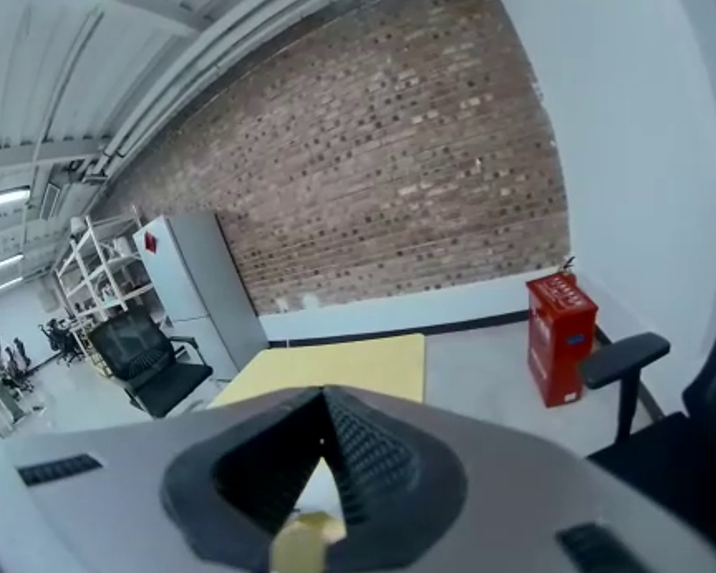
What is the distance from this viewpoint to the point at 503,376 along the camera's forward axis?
4.282 feet

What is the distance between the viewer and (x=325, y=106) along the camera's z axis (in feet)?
4.560

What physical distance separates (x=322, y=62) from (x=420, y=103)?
707 millimetres

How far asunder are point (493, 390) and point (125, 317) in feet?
7.568

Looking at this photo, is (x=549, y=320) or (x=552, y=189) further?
(x=552, y=189)

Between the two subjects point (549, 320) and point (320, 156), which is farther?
point (320, 156)

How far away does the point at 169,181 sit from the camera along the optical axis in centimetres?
190.3

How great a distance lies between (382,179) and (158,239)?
1.659 metres

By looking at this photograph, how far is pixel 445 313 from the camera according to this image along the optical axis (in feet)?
5.931

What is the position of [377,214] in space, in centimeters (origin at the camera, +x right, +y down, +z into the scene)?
(13.3, -47.9, 163.6)

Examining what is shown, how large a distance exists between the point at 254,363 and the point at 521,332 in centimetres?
162.2

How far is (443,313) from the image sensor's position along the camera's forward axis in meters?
1.809

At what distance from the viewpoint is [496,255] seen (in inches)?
61.50

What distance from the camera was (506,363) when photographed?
54.31 inches

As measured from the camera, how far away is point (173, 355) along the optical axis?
60.79 inches

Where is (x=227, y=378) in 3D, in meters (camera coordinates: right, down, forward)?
(-1.091, 0.815, 1.941)

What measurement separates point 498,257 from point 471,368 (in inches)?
28.39

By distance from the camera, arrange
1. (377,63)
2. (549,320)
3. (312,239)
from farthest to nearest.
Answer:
(312,239) → (377,63) → (549,320)

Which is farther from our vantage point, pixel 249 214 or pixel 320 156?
pixel 249 214

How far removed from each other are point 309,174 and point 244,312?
51.23 inches

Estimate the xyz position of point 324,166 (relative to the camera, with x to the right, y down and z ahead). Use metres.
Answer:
(-0.219, -0.813, 1.569)

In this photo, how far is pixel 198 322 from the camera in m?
1.729

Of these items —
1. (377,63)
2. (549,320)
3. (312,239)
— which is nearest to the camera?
(549,320)
